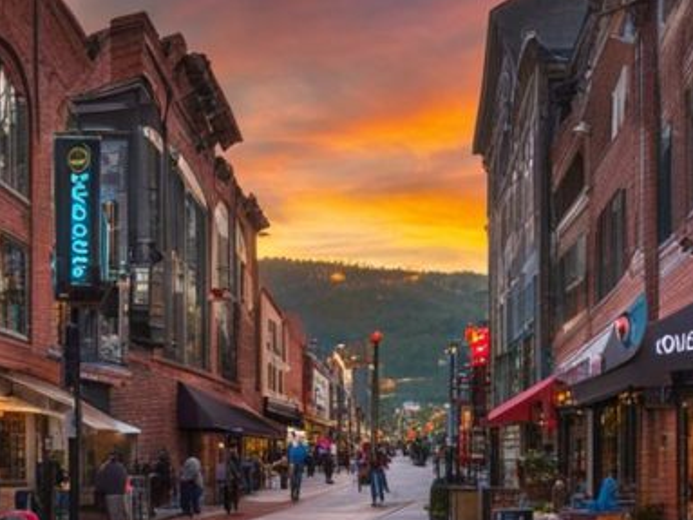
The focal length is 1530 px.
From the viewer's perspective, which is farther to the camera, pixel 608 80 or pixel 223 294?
pixel 223 294

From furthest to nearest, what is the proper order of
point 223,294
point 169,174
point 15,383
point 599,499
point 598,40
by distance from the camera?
point 223,294 → point 169,174 → point 598,40 → point 15,383 → point 599,499

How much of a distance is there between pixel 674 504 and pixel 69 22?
2051cm

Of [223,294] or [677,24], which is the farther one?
[223,294]

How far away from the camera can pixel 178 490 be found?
41.4 metres

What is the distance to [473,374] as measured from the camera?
5569cm

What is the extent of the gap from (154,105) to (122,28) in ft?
8.77

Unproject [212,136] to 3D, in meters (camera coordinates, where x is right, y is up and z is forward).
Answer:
(-5.04, 4.61, 57.46)

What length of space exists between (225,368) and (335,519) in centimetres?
2489

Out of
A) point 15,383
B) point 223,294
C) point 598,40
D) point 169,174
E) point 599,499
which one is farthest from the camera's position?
point 223,294

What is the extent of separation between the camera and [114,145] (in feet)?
139

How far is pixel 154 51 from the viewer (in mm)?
45914

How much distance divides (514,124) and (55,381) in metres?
30.0

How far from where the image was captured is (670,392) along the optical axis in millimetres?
22846

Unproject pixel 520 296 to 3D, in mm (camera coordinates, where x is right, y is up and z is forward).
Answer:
(6688, -1405, 59506)

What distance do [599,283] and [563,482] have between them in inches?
290

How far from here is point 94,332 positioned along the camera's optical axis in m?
38.5

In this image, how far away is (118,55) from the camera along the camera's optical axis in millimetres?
43471

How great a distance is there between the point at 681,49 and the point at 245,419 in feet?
99.2

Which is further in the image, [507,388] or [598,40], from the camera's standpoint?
[507,388]

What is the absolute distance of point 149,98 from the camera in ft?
144

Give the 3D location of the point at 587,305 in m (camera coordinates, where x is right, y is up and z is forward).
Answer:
(6.25, -1.18, 40.16)

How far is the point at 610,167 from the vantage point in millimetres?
35200
